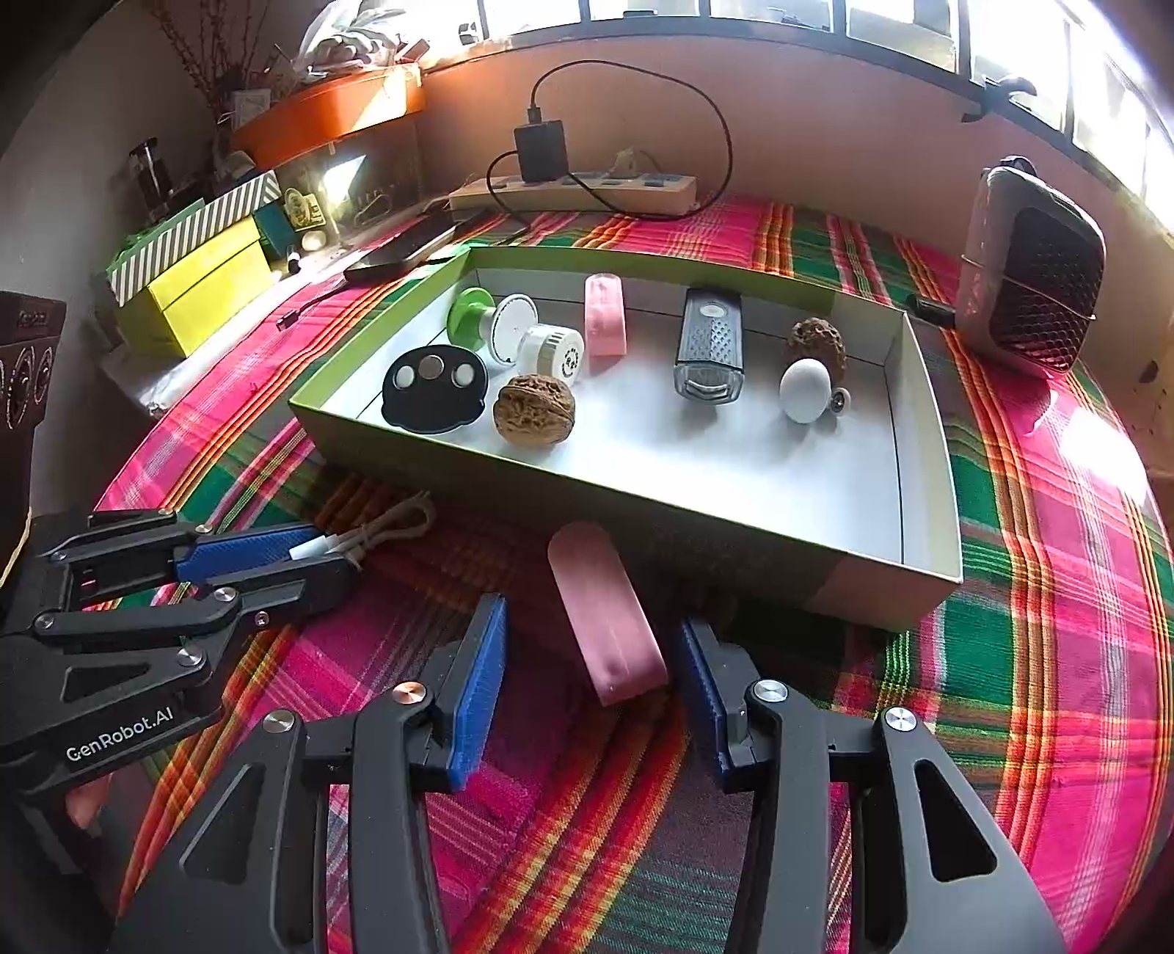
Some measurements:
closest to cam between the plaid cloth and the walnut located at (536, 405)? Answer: plaid cloth
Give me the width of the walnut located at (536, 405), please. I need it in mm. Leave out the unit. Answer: 29
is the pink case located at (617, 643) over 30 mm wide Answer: No
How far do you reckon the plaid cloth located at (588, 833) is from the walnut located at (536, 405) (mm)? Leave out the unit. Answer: 136
